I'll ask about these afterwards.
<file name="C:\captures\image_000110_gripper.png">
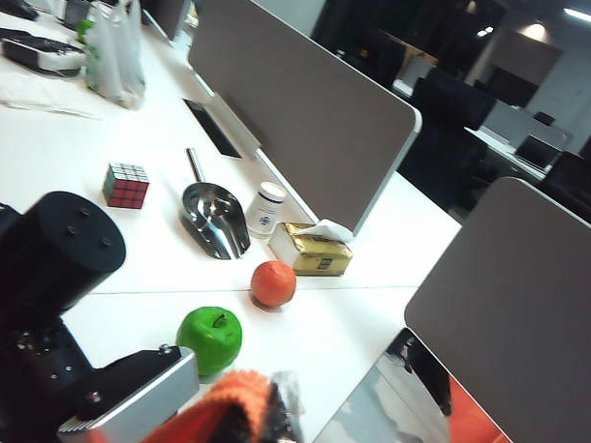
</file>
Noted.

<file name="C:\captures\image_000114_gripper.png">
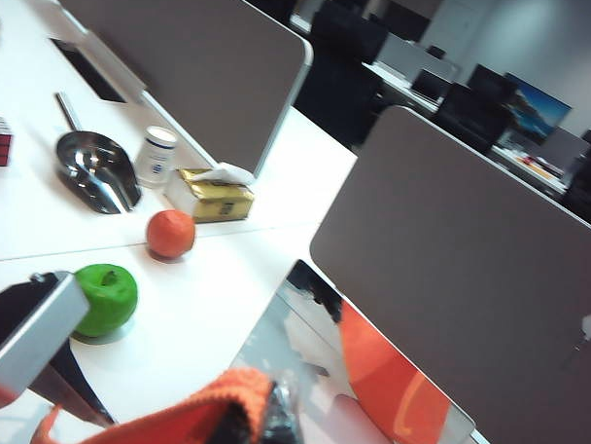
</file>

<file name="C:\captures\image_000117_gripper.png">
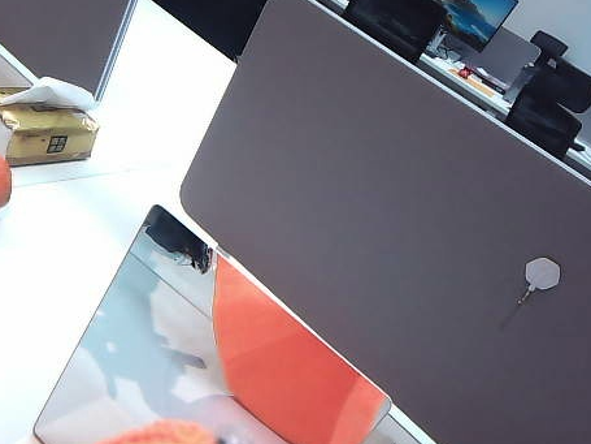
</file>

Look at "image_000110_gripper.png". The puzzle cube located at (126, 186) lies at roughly 75.8cm from the camera.
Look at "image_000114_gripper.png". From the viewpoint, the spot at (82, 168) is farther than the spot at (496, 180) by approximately 15.2cm.
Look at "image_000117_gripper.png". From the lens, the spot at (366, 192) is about 65.9cm away.
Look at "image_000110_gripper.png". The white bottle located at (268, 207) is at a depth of 86.2cm.
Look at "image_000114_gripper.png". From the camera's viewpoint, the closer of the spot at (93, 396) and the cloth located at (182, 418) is the cloth located at (182, 418).
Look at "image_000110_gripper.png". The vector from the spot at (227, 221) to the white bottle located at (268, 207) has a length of 8.8cm.
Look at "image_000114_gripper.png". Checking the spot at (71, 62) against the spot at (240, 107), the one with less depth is the spot at (240, 107).
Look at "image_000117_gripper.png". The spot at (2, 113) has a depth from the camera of 70.2cm.
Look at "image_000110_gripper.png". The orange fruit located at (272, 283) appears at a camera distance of 68.0cm.
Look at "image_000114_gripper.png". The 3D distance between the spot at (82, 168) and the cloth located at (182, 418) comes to 72.8cm.
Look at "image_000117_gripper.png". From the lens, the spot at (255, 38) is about 69.2cm away.
